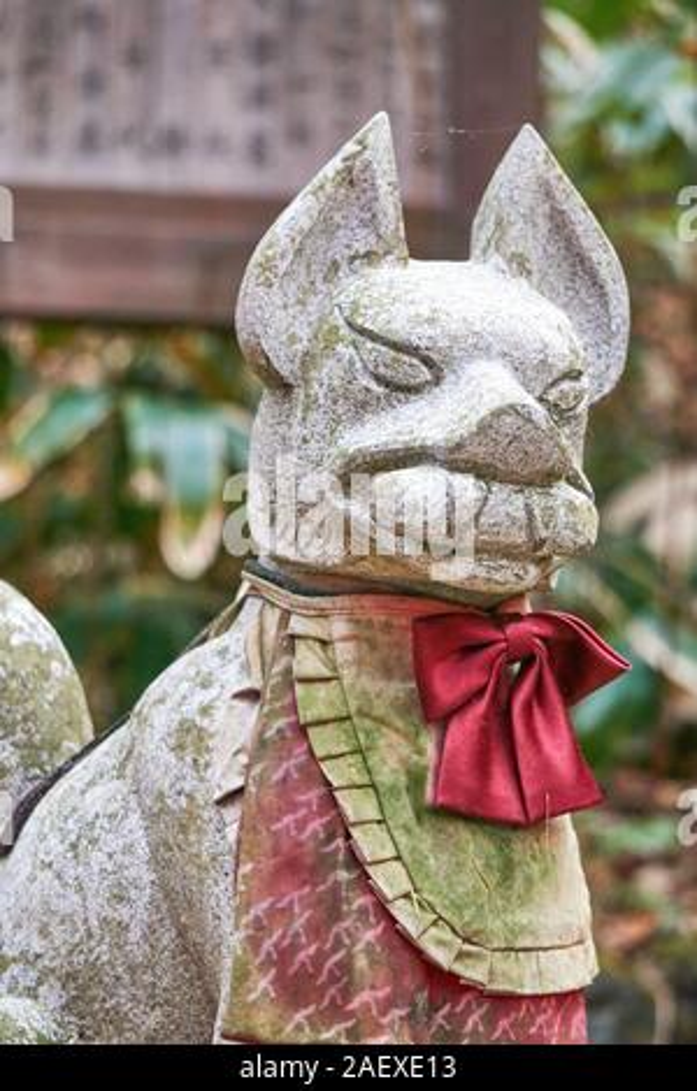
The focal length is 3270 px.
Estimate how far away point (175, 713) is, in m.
1.489
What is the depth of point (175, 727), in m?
1.485
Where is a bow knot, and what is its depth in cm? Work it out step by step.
Location: (509, 711)
Edges: (500, 616), (521, 825)
Size in the image = √((521 − 500)² + (825 − 616)²) = 210 px
True size ≈ 9.4 cm
Depth = focal length × true size / size in the image = 3270 × 9.4 / 210 = 146.4 cm
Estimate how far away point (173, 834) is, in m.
1.482
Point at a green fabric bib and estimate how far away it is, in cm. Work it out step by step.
Location: (421, 846)
Edges: (259, 581), (547, 990)
Size in the image = √((547 − 259)² + (990 − 581)²) = 500 px
True size ≈ 22.2 cm
Depth = focal length × true size / size in the image = 3270 × 22.2 / 500 = 145.2 cm
